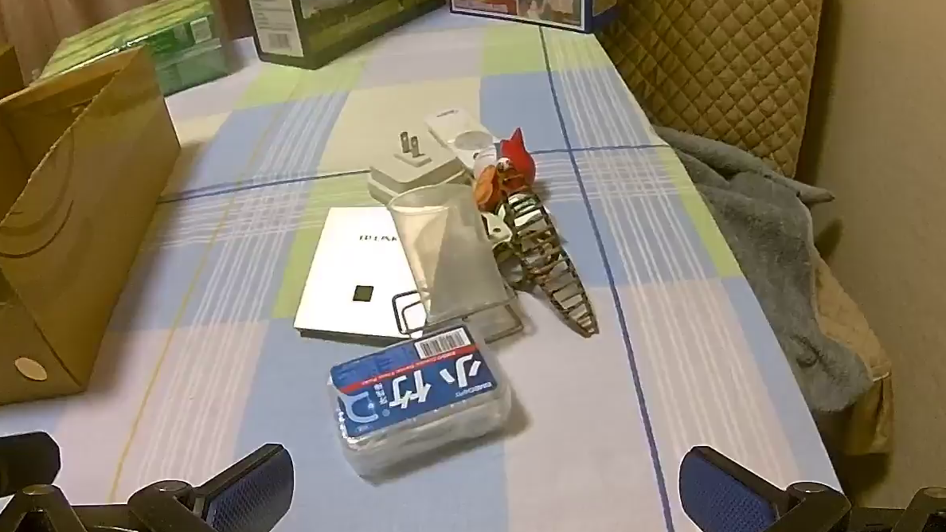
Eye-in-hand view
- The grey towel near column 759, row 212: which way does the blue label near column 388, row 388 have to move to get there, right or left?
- right
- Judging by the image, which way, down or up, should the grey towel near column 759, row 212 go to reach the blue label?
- down
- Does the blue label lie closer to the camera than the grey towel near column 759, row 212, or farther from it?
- closer
